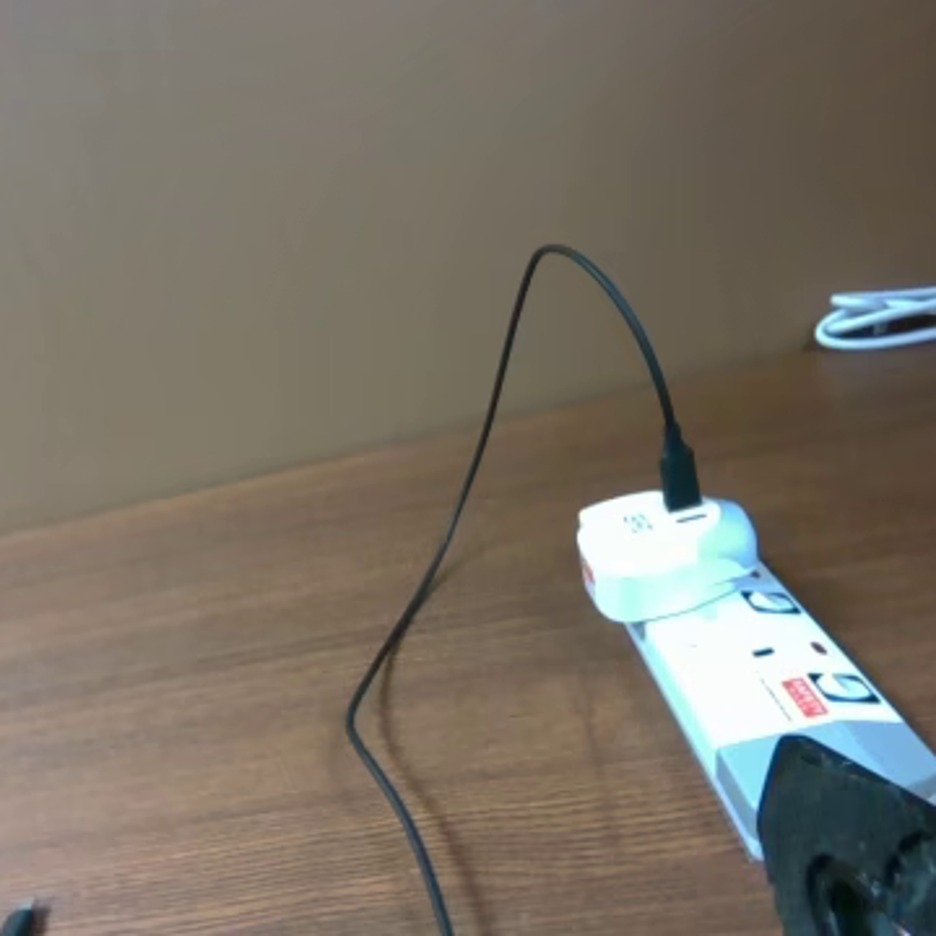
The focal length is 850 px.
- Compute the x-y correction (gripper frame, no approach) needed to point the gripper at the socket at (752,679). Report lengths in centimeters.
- 14.2 centimeters right and 12.5 centimeters down
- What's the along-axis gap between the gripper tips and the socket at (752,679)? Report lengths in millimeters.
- 173 millimeters
